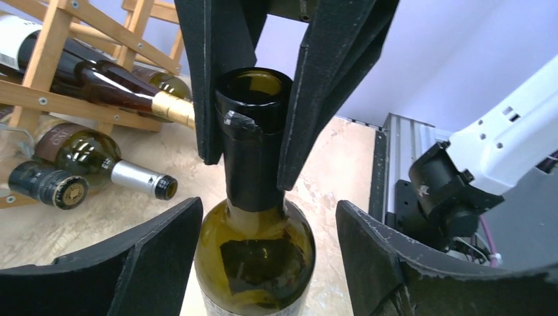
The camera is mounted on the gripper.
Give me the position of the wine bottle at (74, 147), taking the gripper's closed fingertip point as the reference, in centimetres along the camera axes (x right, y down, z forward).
(-22.6, -3.7, 16.7)
